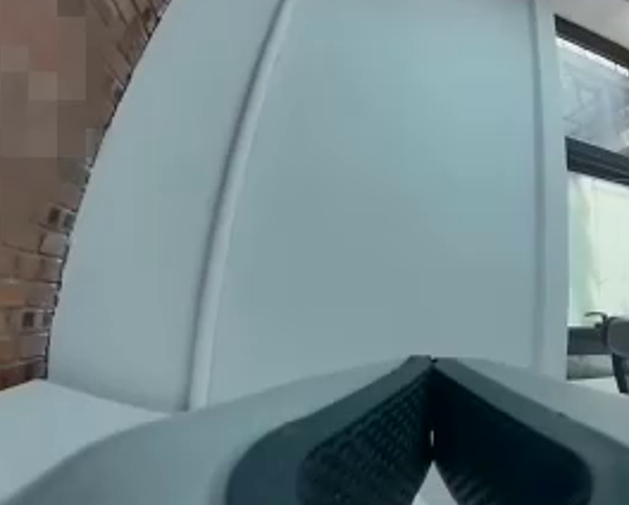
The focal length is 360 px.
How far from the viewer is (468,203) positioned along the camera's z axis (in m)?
0.95

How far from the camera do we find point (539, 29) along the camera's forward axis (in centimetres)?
101.8

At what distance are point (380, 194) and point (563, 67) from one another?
1.40 meters

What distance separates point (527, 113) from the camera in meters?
0.99

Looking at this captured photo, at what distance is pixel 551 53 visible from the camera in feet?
3.30

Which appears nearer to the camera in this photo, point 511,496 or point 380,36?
point 511,496

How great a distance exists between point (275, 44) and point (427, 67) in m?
0.48

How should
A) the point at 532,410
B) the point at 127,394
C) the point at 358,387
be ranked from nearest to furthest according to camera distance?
the point at 532,410
the point at 358,387
the point at 127,394

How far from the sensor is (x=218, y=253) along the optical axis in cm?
89.9

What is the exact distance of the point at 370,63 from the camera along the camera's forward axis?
38.88 inches

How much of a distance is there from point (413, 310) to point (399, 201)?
0.30 meters

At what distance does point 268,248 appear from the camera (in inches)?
36.46

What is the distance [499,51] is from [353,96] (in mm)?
588

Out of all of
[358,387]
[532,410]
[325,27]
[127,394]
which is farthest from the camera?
[325,27]

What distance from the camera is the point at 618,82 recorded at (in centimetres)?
140.0

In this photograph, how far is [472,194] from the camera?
957mm

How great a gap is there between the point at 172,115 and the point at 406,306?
803mm

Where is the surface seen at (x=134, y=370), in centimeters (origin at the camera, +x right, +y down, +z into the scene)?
(-43.8, 28.8, 88.2)

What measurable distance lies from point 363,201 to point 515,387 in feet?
2.89

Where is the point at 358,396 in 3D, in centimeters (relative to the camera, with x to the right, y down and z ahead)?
(1.0, 3.7, 9.2)

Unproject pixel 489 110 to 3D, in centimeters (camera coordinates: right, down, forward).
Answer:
(54.6, -45.0, 98.7)

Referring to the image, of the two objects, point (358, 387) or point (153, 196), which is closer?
point (358, 387)
